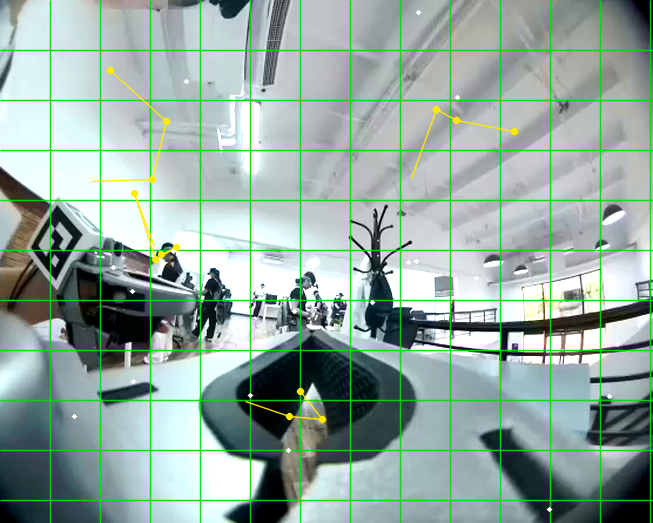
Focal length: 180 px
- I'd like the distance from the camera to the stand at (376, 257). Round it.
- The depth is 101 cm.
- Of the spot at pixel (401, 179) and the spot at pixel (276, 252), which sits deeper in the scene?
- The spot at pixel (276, 252) is the more distant one.
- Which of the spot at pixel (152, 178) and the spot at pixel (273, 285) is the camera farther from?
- the spot at pixel (273, 285)
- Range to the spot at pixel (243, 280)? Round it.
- About 497 cm from the camera.
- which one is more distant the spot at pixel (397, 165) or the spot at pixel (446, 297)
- The spot at pixel (446, 297) is deeper.
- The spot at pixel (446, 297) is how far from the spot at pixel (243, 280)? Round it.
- About 654 cm, straight-line.
